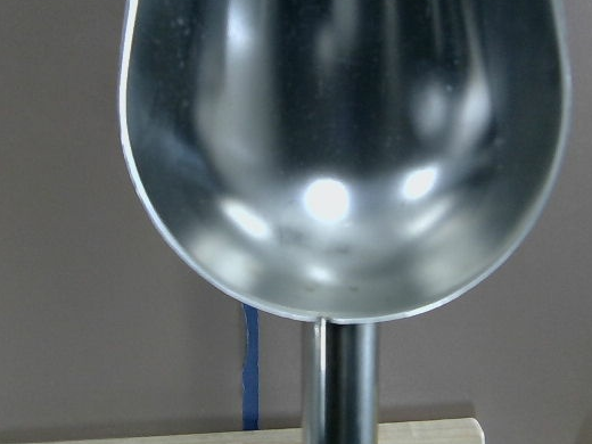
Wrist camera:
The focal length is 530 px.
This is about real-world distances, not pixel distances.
est. distance the point at [317, 249] to the point at [44, 279]:
241 mm.
extra depth of the point at [125, 188] over the point at [539, 190]:
169 mm.
the point at [44, 279] camera distance:
317 mm.
